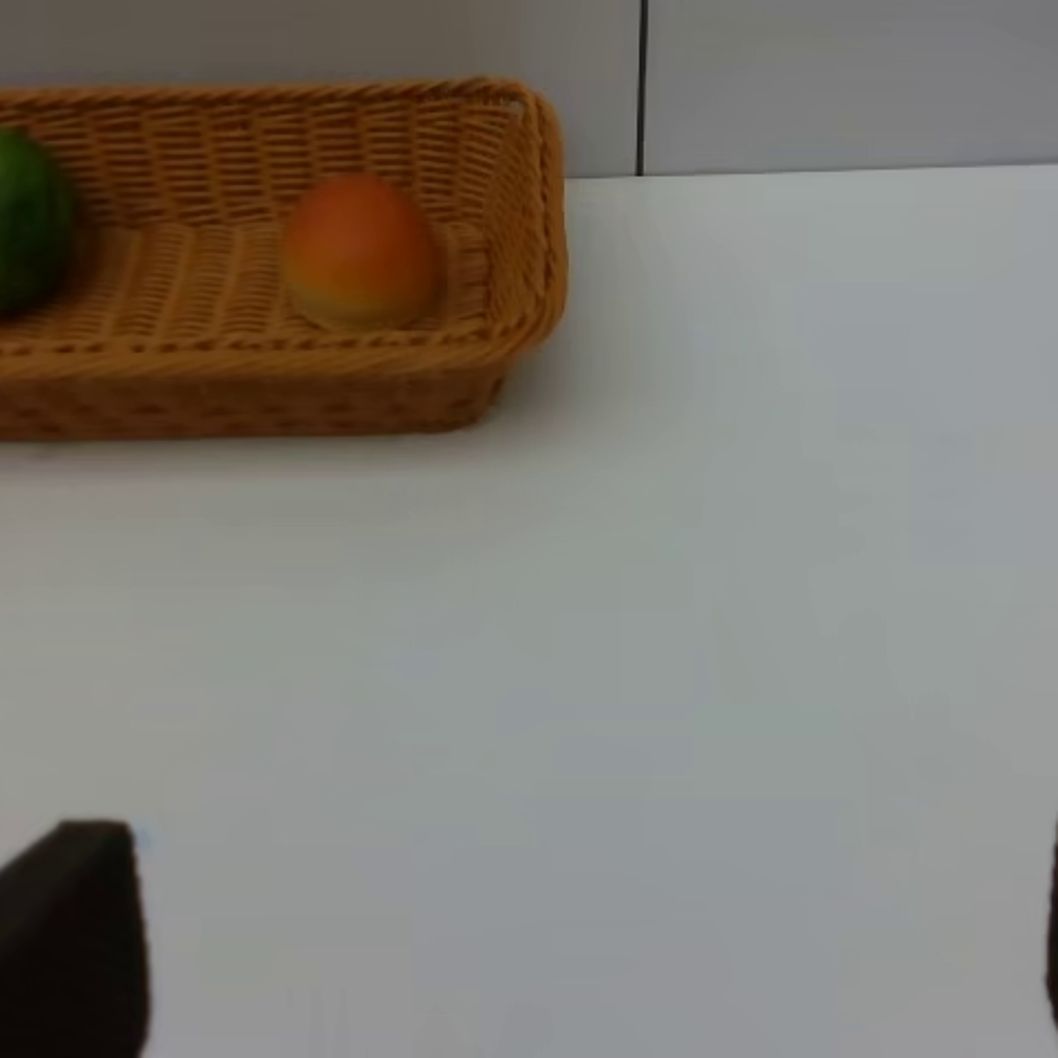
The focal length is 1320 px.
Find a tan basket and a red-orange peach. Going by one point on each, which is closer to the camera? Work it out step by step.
Tan basket: at (212, 375), depth ≈ 48.3 cm
Red-orange peach: at (360, 252), depth ≈ 54.1 cm
Depths: 48.3 < 54.1
Answer: tan basket
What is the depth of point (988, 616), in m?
0.47
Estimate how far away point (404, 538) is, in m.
0.50
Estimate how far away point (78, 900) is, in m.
0.11
